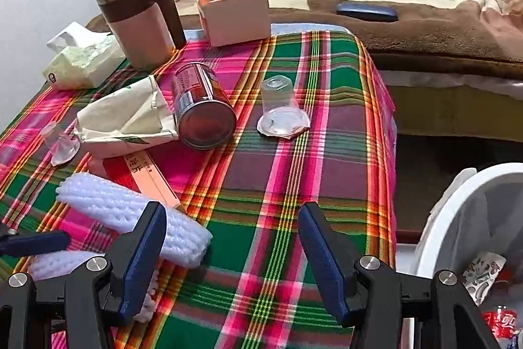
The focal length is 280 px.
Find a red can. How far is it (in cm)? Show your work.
Location: (203, 113)
Endpoints: (174, 115), (226, 95)
Size in pixels = √((226 − 174)² + (115 − 95)²) = 56 px
Actual size ≈ 4.6 cm
Depth = focal length × actual size ÷ size in pixels = 280 × 4.6 ÷ 56 = 23.0 cm
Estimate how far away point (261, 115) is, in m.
0.266
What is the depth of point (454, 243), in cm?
17.0
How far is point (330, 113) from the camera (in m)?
0.246
